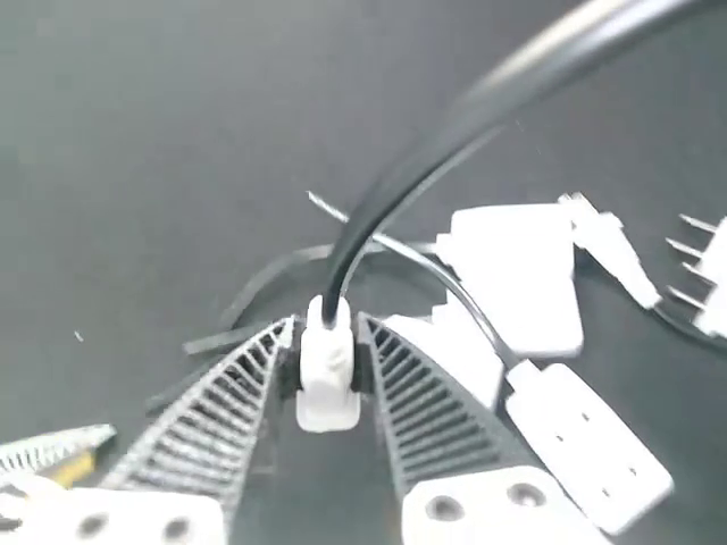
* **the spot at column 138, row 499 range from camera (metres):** 0.076
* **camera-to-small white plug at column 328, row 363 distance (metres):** 0.121
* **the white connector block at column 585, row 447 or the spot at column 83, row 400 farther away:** spot at column 83, row 400
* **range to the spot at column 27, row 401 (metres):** 0.304
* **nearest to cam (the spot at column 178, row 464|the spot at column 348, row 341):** spot at column 178, row 464
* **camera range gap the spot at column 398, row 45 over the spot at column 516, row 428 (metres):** 0.116
